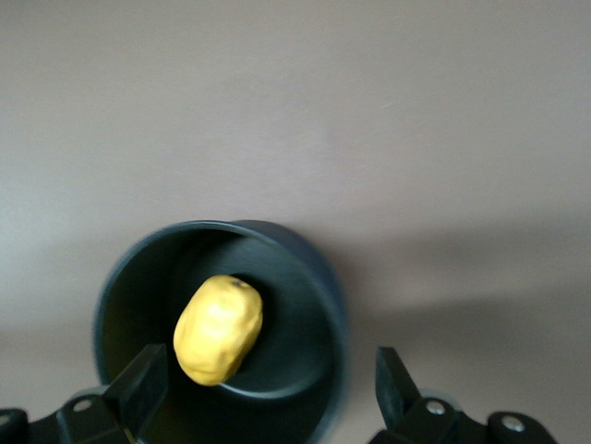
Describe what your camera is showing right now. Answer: A dark round container with a lumpy yellow object in it is on a plain greyish surface, with two black gripper fingers at the bottom of the view.
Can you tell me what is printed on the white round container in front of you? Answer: The round container isn't white; it's dark, and no printing is visible on it.
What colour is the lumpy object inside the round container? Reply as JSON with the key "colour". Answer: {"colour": "yellow"}
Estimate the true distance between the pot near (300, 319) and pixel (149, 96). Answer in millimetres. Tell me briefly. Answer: About 231 millimetres apart.
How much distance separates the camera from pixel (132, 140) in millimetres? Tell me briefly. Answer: Roughly 317 millimetres from the viewpoint.
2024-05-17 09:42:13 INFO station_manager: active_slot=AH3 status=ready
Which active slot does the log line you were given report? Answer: Slot AH3
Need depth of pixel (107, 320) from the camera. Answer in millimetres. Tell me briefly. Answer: Depth: 238 millimetres.
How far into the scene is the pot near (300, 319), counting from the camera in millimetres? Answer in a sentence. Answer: It's roughly 290 millimetres from the lens.
